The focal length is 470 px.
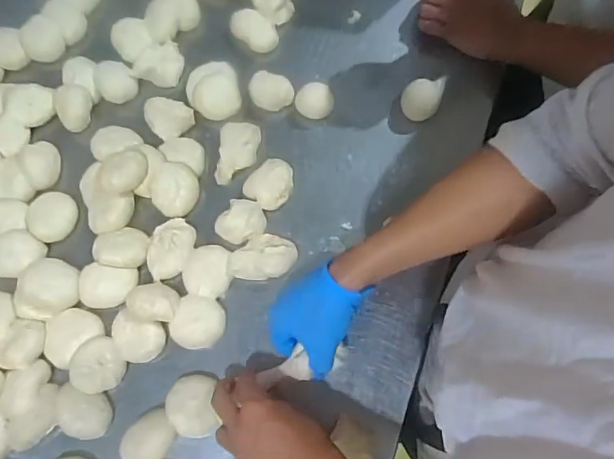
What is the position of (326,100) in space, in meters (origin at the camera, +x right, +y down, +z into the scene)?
(0.026, -0.168, 0.620)

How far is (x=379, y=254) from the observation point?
424 mm

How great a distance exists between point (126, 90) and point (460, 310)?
514mm

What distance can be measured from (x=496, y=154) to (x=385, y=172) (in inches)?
8.70

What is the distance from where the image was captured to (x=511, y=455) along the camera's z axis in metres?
0.290

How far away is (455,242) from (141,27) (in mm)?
534

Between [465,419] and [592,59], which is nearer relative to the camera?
[465,419]

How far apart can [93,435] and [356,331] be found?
30.6 centimetres

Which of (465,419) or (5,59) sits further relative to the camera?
(5,59)

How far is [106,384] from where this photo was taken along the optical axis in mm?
509

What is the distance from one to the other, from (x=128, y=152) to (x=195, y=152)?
3.16 inches

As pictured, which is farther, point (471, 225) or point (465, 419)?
point (471, 225)

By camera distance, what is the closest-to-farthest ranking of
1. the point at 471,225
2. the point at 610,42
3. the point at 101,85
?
the point at 471,225 → the point at 610,42 → the point at 101,85

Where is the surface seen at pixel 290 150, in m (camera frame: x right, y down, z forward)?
(-0.021, -0.102, 0.616)

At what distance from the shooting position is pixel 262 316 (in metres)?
0.548

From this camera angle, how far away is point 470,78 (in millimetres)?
632

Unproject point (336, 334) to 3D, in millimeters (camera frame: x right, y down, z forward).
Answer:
(29, 101, 454)

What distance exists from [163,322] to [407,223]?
0.301 meters

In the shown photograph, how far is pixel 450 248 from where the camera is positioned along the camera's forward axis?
41.5cm

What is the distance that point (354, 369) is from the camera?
52.8 cm

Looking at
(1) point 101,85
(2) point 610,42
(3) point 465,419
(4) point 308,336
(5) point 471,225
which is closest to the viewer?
(3) point 465,419

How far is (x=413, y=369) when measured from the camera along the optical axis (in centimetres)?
52.3

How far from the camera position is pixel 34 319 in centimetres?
53.5
